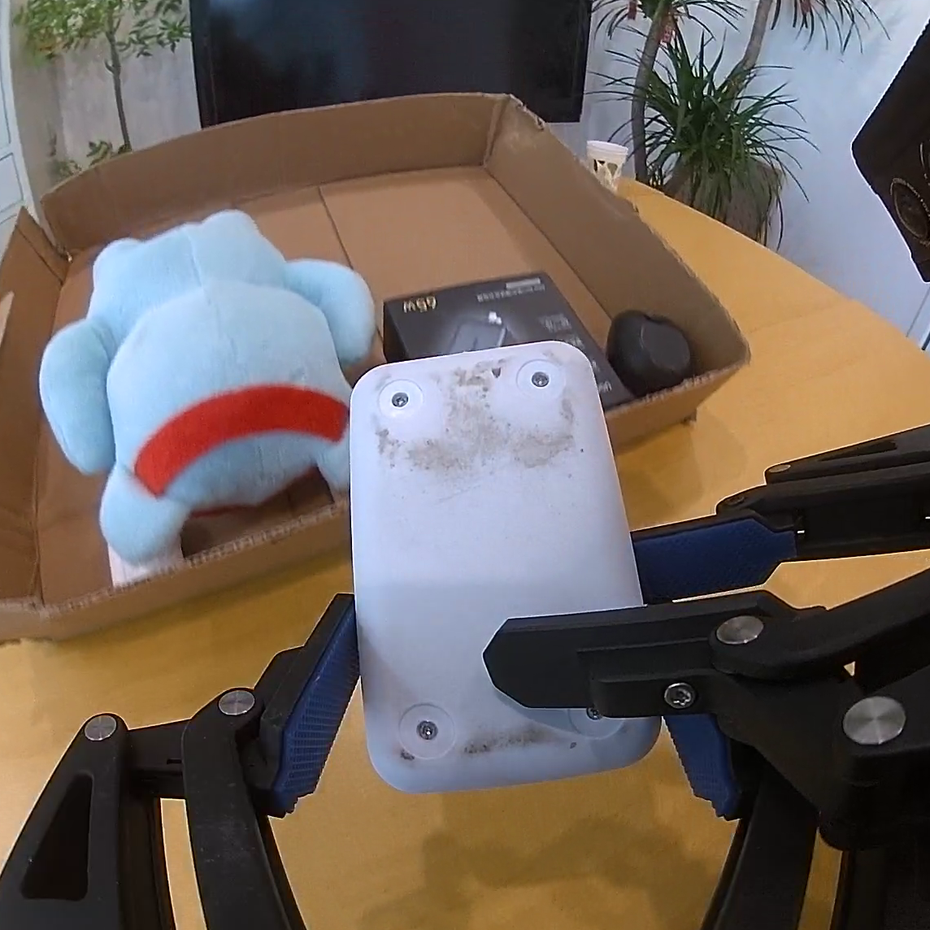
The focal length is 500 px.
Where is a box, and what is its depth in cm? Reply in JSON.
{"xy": [659, 254], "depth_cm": 31.4}
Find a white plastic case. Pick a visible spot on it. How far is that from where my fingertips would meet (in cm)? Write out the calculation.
Where the fingertips would meet: pixel (497, 584), depth ≈ 13.1 cm
White plastic case: pixel (486, 558), depth ≈ 10.8 cm
Forward = object depth - fingertip depth = 10.8 - 13.1 = -2.3 cm
Right of the fingertips ≈ -0.2 cm
Down from the fingertips ≈ -1.2 cm
Straight-line distance = √(forward² + right² + down²) = √((-2.3)² + (-0.2)² + (-1.2)²) = 2.6 cm
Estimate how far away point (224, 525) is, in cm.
23.9
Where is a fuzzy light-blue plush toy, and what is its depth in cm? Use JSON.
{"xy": [210, 377], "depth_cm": 17.9}
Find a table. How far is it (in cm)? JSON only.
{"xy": [805, 377], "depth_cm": 38.5}
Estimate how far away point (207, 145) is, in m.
0.33
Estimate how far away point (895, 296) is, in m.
1.34
